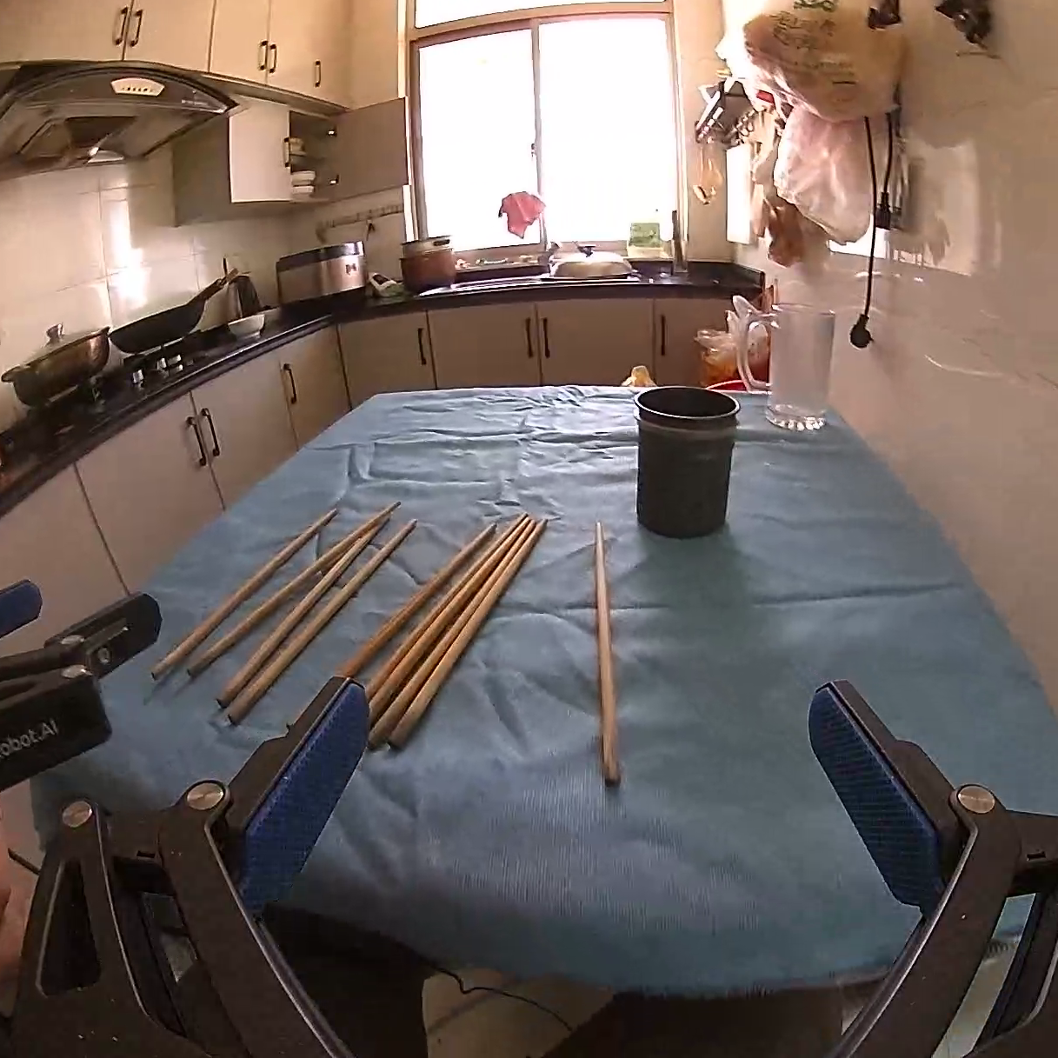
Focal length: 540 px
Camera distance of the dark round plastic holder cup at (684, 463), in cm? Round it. 38
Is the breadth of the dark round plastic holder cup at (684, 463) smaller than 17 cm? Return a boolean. true
